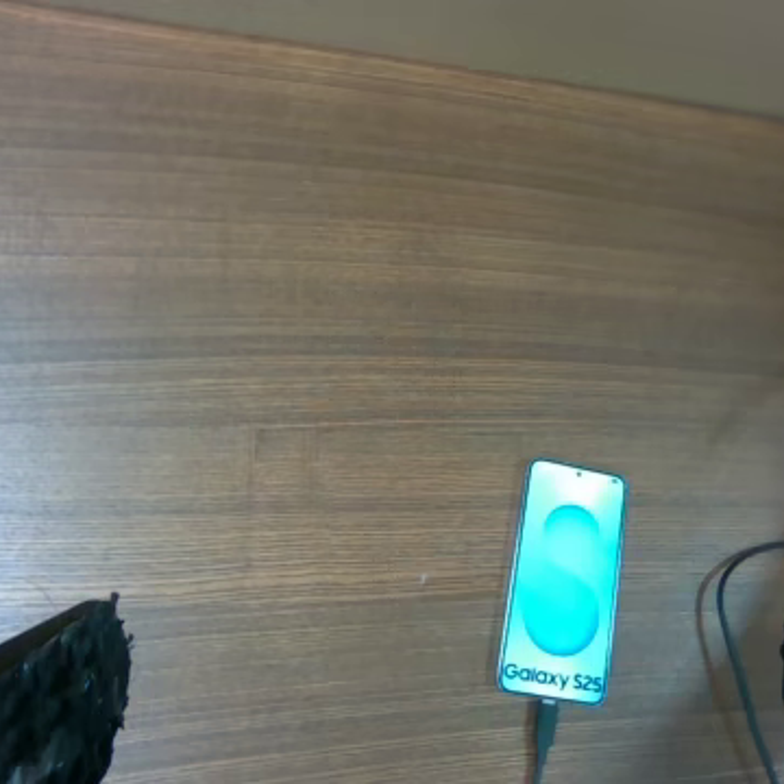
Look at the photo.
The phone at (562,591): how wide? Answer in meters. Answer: I'd say 0.071 meters.
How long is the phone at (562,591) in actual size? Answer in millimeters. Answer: About 145 millimeters, I think.
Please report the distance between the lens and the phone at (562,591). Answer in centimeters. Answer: Roughly 44.8 centimeters from the viewpoint.
